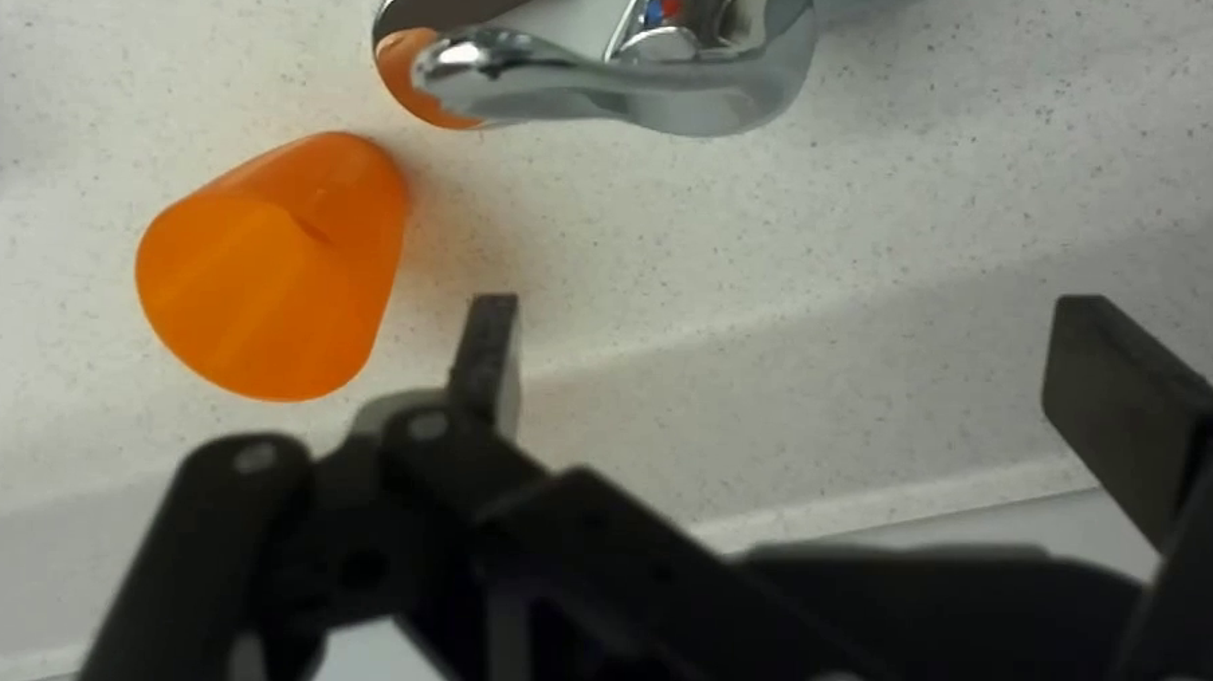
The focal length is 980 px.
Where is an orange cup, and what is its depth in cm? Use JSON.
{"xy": [270, 251], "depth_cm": 35.9}
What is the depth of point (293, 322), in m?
0.343
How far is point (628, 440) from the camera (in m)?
0.343
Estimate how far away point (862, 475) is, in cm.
29.2
